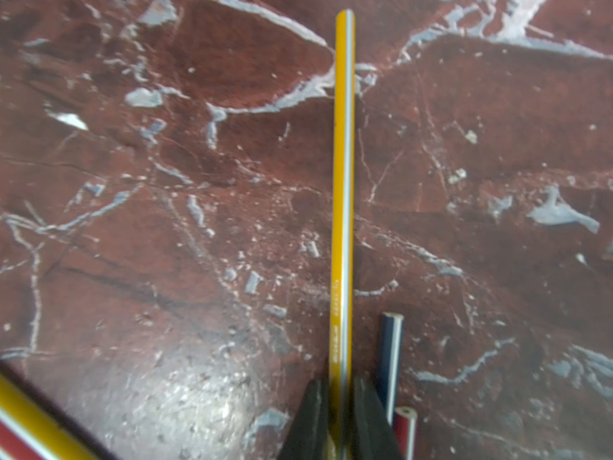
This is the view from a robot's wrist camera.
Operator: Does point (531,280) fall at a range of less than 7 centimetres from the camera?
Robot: no
